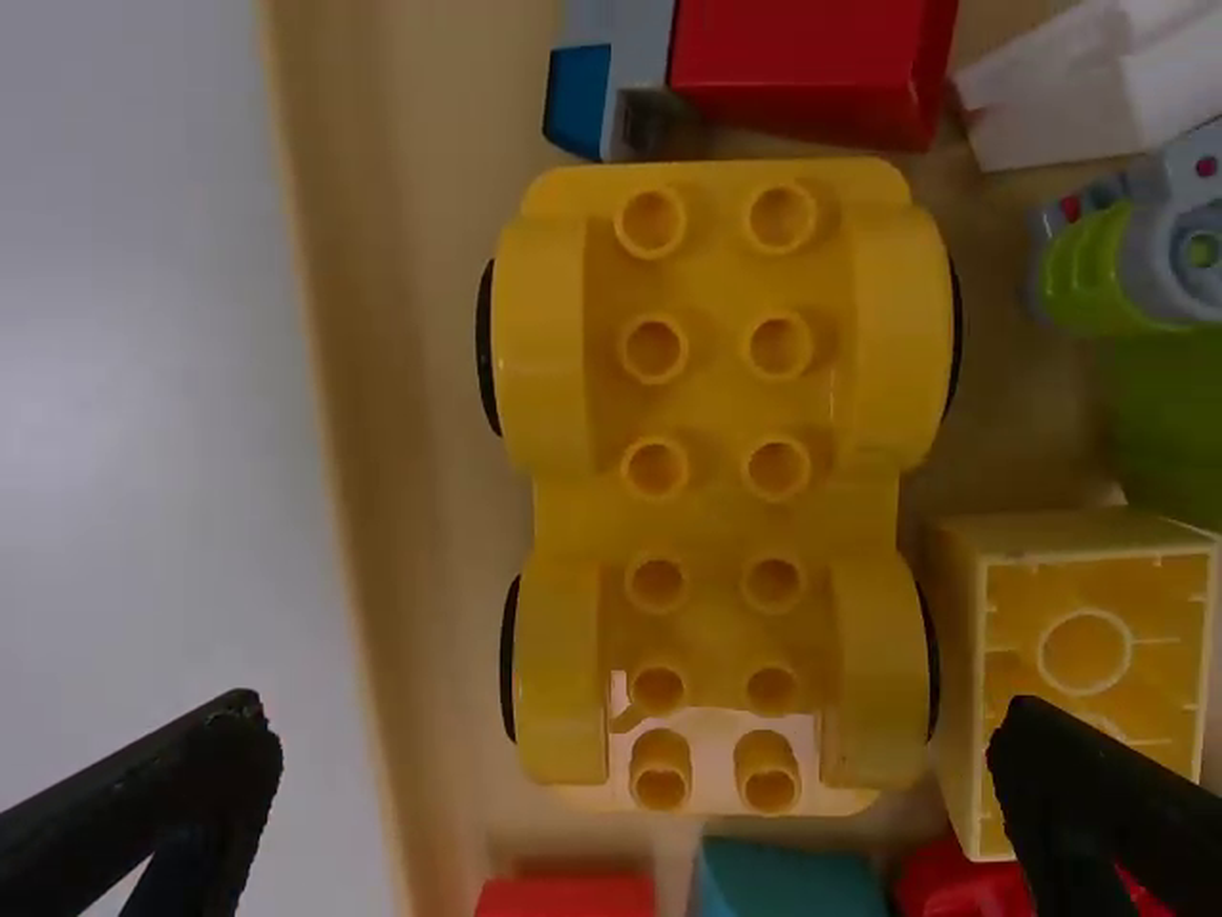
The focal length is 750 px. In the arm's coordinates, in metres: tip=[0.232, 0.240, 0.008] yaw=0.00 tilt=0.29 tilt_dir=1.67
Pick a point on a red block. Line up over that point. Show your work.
Red block: pixel (833, 71)
Spot straight below the gripper: (631, 734)
Offset right in the image ≈ 0.024 m
Offset up in the image ≈ 0.080 m
Image right, in the arm's axes = (cos(yaw), sin(yaw)) = (cos(0.00), sin(0.00)) = (1.000, 0.000)
Image up, in the arm's axes = (-sin(yaw), cos(yaw)) = (0.000, 1.000)
Move = offset right × image right + offset up × image up = 0.024 × (1.000, 0.000) + 0.080 × (0.000, 1.000) = (0.024, 0.080) m
Goal = tip + move = (0.232, 0.240) + (0.024, 0.080) = (0.256, 0.320) m
Length of the move = √(0.024² + 0.080²) = 0.084 m
Already lined up (within 0.02 m)? 0.084 ≥ 0.02, so no
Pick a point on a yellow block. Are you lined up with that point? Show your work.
Yellow block: pixel (722, 335)
Spot straight below the gripper: (631, 734)
Offset right in the image ≈ 0.011 m
Offset up in the image ≈ 0.050 m
Image right, in the arm's axes = (cos(yaw), sin(yaw)) = (cos(0.00), sin(0.00)) = (1.000, 0.000)
Image up, in the arm's axes = (-sin(yaw), cos(yaw)) = (0.000, 1.000)
Move = offset right × image right + offset up × image up = 0.011 × (1.000, 0.000) + 0.050 × (0.000, 1.000) = (0.011, 0.050) m
Goal = tip + move = (0.232, 0.240) + (0.011, 0.050) = (0.243, 0.290) m
Length of the move = √(0.011² + 0.050²) = 0.051 m
Lined up (within 0.02 m)? 0.051 ≥ 0.02, so no
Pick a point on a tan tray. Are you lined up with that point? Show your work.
Tan tray: pixel (409, 100)
Spot straight below the gripper: (631, 734)
Offset right in the image ≈ -0.036 m
Offset up in the image ≈ 0.087 m
Image right, in the arm's axes = (cos(yaw), sin(yaw)) = (cos(0.00), sin(0.00)) = (1.000, 0.000)
Image up, in the arm's axes = (-sin(yaw), cos(yaw)) = (0.000, 1.000)
Move = offset right × image right + offset up × image up = -0.036 × (1.000, 0.000) + 0.087 × (0.000, 1.000) = (-0.036, 0.087) m
Goal = tip + move = (0.232, 0.240) + (-0.036, 0.087) = (0.196, 0.327) m
Length of the move = √((-0.036)² + 0.087²) = 0.094 m
Lined up (within 0.02 m)? 0.094 ≥ 0.02, so no
